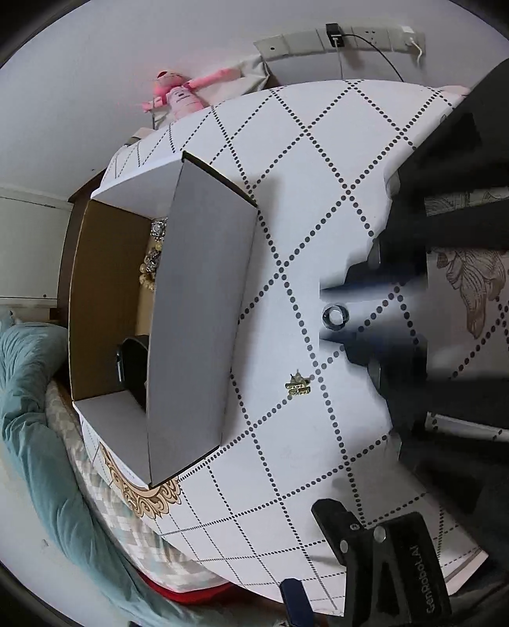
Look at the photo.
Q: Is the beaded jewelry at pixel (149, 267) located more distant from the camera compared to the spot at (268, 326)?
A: Yes.
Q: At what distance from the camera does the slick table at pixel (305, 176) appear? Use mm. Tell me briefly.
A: Looks like 133 millimeters.
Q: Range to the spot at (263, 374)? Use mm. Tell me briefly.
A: Roughly 146 millimeters from the viewpoint.
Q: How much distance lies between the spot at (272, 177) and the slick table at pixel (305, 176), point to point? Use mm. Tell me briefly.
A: Roughly 23 millimeters in a straight line.
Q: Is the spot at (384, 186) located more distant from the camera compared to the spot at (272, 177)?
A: No.
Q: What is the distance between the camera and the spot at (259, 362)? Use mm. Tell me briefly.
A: I'd say 147 millimeters.
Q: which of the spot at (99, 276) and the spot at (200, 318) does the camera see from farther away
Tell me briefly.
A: The spot at (99, 276) is the farther one.
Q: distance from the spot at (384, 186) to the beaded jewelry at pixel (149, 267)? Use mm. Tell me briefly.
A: I'd say 181 millimeters.
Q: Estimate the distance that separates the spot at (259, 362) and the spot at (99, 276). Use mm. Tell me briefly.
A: About 145 millimeters, straight-line.
